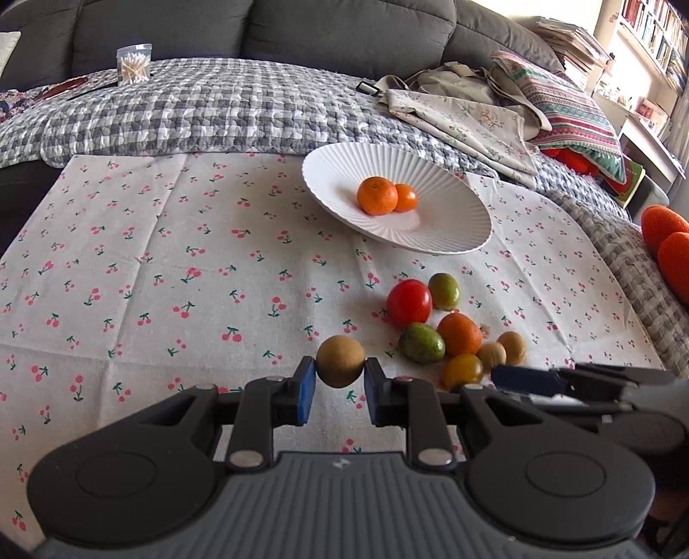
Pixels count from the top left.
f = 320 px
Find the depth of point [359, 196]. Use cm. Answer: 32 cm.
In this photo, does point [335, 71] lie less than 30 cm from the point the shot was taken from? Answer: Nope.
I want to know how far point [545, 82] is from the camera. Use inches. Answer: 22 in.
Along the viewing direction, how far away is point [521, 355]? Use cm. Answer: 23 cm.
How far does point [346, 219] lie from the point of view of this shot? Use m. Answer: 0.27 m.
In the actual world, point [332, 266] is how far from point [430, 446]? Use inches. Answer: 9 in.
